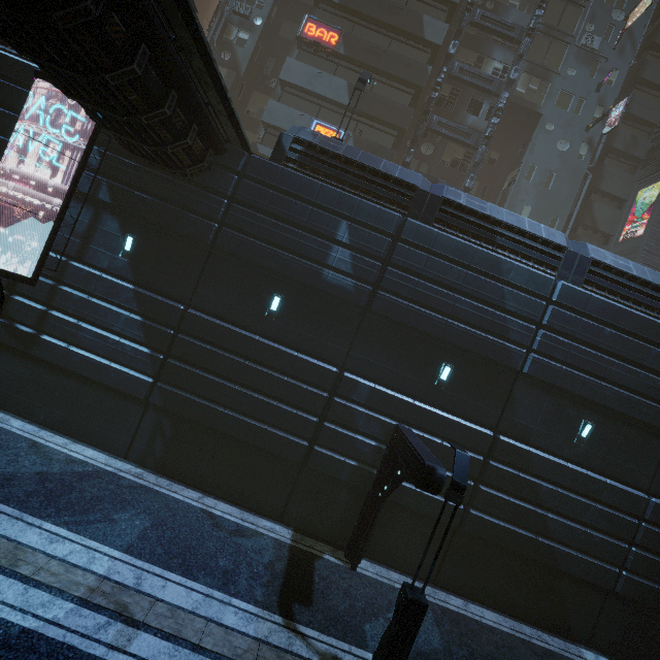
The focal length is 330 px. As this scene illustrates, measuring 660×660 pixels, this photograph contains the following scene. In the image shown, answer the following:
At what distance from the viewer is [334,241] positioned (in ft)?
39.1

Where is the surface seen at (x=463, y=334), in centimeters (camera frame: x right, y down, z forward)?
(477, 17, 1179)

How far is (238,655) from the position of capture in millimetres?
6941

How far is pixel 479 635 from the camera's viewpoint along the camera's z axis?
10.4m

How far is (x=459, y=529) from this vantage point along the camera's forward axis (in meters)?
11.9

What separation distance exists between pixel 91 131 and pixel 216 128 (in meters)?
5.03

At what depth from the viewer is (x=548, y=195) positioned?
2458 centimetres

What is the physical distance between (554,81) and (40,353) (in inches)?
1403

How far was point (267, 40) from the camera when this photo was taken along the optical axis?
79.9 ft

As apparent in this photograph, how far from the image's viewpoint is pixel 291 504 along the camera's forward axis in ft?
39.1

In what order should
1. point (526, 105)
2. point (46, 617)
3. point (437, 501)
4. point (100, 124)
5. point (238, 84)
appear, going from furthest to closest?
point (526, 105)
point (238, 84)
point (437, 501)
point (100, 124)
point (46, 617)

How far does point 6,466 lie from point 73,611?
5.32 metres

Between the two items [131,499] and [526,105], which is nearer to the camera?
[131,499]

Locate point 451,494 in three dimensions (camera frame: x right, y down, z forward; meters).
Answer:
(2.64, 3.58, 7.18)

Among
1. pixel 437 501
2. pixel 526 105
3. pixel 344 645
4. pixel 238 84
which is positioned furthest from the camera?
pixel 526 105

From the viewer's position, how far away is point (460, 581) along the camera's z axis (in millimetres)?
11938

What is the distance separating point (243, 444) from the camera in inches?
469

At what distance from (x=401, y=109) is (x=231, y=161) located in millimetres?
15226

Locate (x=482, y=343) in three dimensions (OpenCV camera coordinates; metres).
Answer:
(5.44, 0.50, 11.80)

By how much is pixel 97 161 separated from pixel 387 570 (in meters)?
17.7

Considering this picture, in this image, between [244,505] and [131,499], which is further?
[244,505]

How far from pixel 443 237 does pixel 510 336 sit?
428cm

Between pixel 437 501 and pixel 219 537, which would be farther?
pixel 437 501
